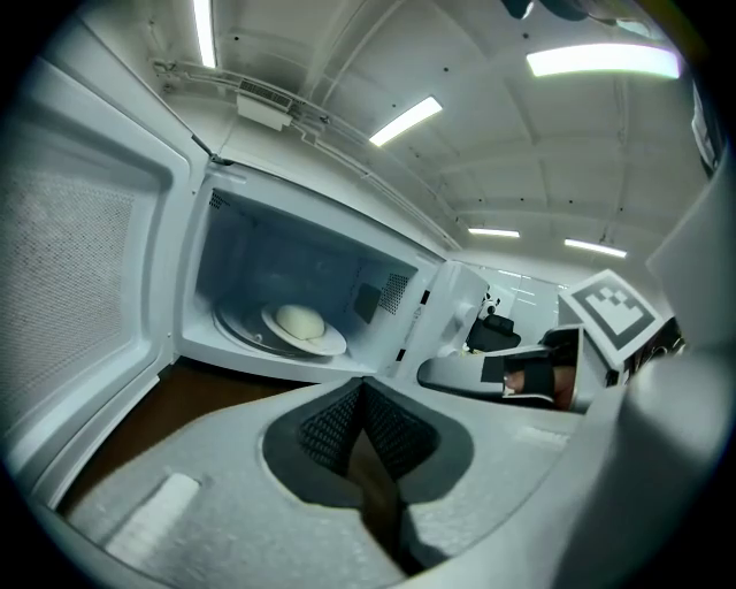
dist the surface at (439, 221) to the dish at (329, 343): 469 centimeters
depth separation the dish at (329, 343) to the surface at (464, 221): 398 centimeters
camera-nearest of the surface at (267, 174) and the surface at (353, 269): the surface at (267, 174)
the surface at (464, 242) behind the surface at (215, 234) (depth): 451 centimeters
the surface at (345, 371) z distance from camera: 24 centimeters
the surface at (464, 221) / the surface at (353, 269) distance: 505 centimeters
